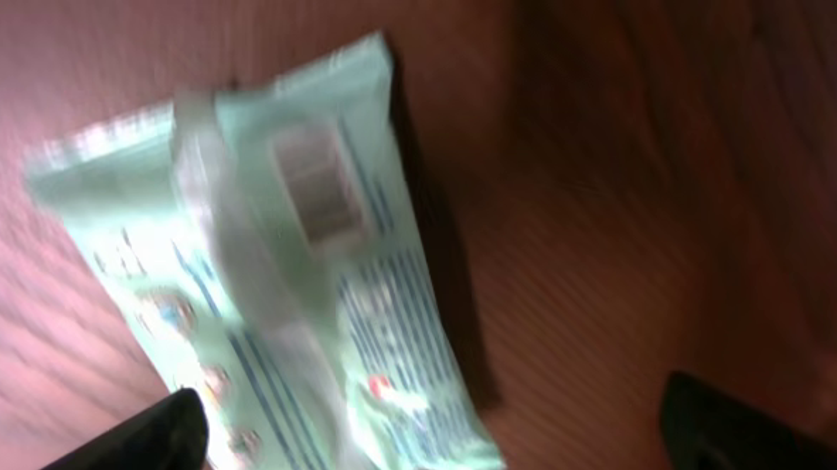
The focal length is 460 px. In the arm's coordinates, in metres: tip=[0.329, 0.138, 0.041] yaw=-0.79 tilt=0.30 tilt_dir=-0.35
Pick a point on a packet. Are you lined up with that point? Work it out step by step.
Packet: pixel (238, 217)
Where the gripper would land: (377, 315)
Gap right in the picture ≈ -0.037 m
Gap up in the picture ≈ 0.034 m
Picture right, in the arm's axes = (cos(yaw), sin(yaw)) = (cos(-0.79), sin(-0.79)) = (0.704, -0.710)
Picture up, in the arm's axes = (-sin(yaw), cos(yaw)) = (0.710, 0.704)
Move = gap right × picture right + gap up × picture up = -0.037 × (0.704, -0.710) + 0.034 × (0.710, 0.704) = (-0.002, 0.050) m
Goal = tip + move = (0.329, 0.138) + (-0.002, 0.050) = (0.327, 0.188) m
Length of the move = √((-0.002)² + 0.050²) = 0.050 m
Lined up (within 0.02 m)? 0.050 ≥ 0.02, so no
